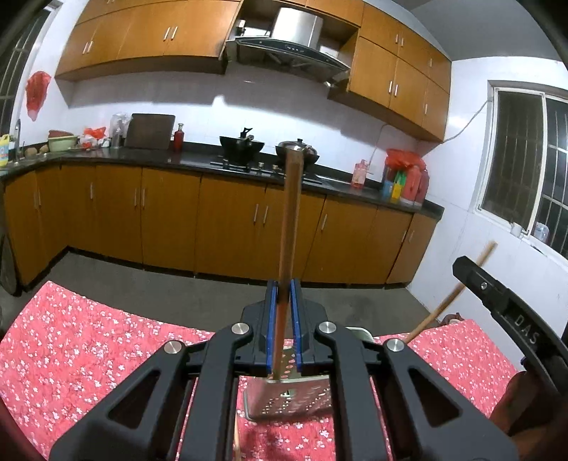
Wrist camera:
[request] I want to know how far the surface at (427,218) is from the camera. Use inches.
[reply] 62.4 in
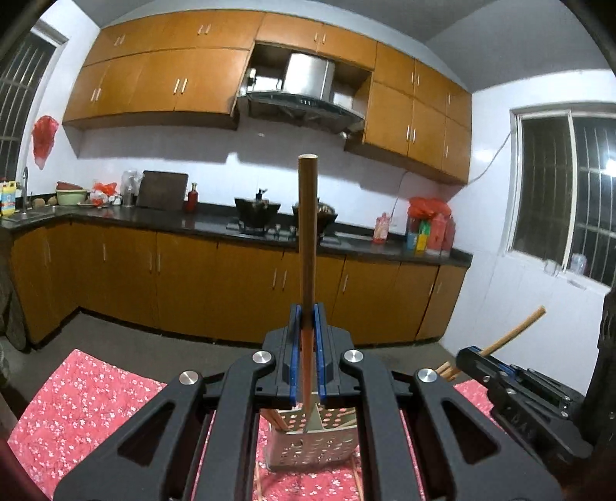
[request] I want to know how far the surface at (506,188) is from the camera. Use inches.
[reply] 52.5 in
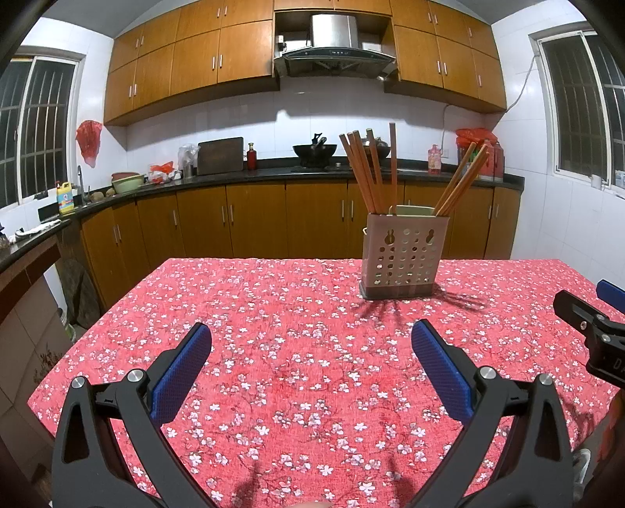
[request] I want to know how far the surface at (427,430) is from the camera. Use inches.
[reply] 6.4 in
